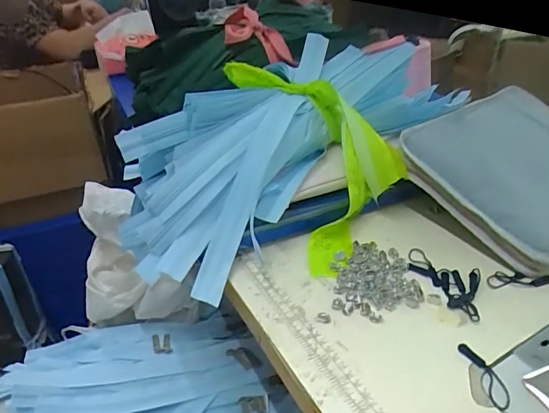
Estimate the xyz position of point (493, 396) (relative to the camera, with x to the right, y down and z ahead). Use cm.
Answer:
(18.0, 15.6, 35.5)

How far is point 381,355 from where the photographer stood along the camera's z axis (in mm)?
393

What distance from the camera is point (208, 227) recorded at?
0.486 metres

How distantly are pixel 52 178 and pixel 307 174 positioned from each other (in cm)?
70.3

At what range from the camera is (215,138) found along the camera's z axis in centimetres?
50.6

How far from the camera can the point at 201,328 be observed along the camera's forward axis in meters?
0.681

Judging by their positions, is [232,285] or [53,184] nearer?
[232,285]

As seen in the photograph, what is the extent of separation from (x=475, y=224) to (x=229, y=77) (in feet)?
1.170

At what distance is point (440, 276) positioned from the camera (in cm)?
46.3

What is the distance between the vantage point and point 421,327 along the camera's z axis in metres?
0.416

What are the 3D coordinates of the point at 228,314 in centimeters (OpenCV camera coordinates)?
(-7.6, 17.8, 70.7)

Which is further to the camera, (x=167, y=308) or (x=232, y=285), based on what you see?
(x=167, y=308)

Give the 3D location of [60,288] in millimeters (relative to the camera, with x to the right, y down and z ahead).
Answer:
(-528, 202, 1063)

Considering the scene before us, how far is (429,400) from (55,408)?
454 millimetres

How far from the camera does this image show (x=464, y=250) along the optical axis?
0.494 metres

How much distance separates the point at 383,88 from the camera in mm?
634

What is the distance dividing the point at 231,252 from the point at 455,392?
0.258 m

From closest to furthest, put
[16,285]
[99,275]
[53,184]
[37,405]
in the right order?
[37,405] → [99,275] → [16,285] → [53,184]

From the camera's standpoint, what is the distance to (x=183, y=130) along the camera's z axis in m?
0.518

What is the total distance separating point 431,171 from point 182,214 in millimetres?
297

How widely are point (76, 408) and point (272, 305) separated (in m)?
0.316

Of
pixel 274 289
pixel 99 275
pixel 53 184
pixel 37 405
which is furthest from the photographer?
pixel 53 184

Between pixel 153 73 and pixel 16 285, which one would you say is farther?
pixel 16 285
